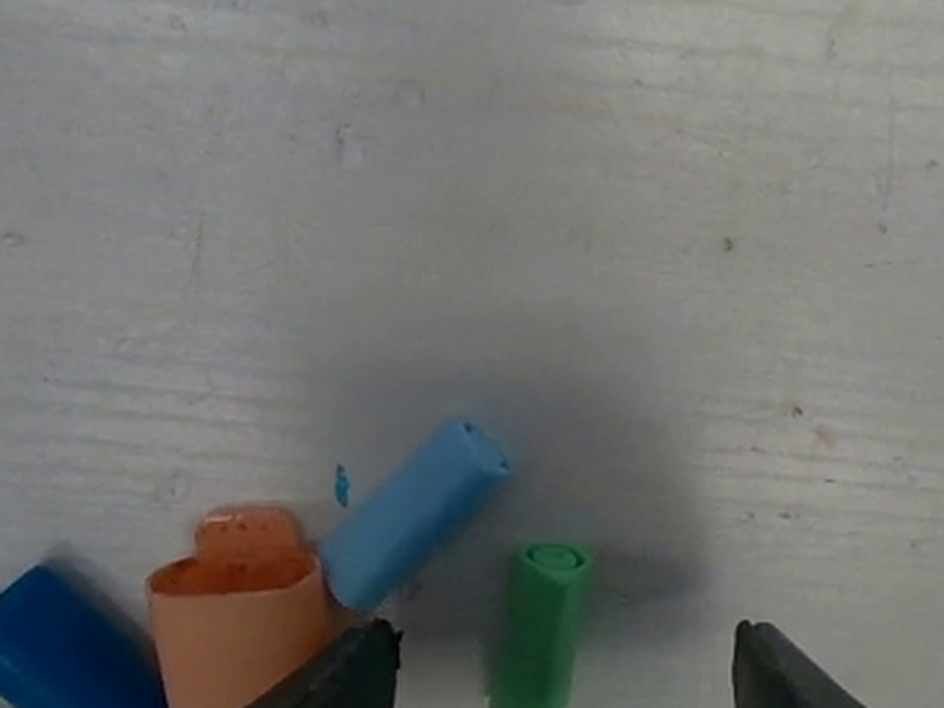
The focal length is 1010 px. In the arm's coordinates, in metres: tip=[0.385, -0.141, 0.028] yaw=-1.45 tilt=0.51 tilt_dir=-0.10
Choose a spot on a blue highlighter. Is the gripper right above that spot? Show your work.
Blue highlighter: pixel (421, 507)
Where the gripper would land: (566, 615)
Error right in the picture ~ -0.021 m
Error up in the picture ~ 0.019 m
Picture right, in the arm's axes = (cos(yaw), sin(yaw)) = (cos(-1.45), sin(-1.45)) = (0.121, -0.993)
Picture up, in the arm's axes = (-sin(yaw), cos(yaw)) = (0.993, 0.121)
Move = error right * picture right + error up * picture up = -0.021 * (0.121, -0.993) + 0.019 * (0.993, 0.121) = (0.016, 0.023) m
Goal = tip + move = (0.385, -0.141) + (0.016, 0.023) = (0.401, -0.118) m
Length of the move = sqrt(0.016**2 + 0.023**2) = 0.028 m
Lined up (within 0.02 m)? 0.028 >= 0.02, so no
